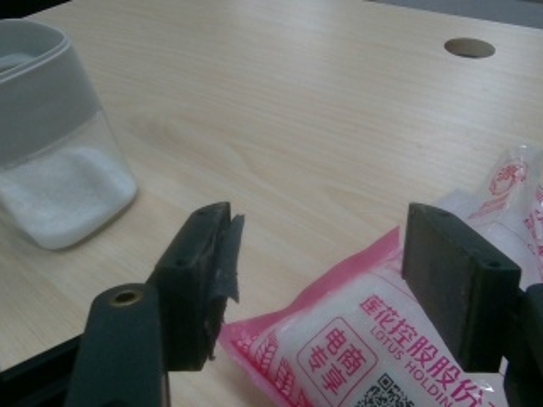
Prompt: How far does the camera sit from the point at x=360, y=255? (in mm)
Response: That's 170 millimetres.

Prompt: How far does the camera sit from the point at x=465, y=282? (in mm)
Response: That's 71 millimetres.

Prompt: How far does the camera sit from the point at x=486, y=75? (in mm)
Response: That's 338 millimetres.

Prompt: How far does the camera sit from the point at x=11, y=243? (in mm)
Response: That's 234 millimetres.

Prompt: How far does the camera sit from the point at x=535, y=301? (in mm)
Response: That's 62 millimetres.

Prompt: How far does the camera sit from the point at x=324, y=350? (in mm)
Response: That's 136 millimetres.

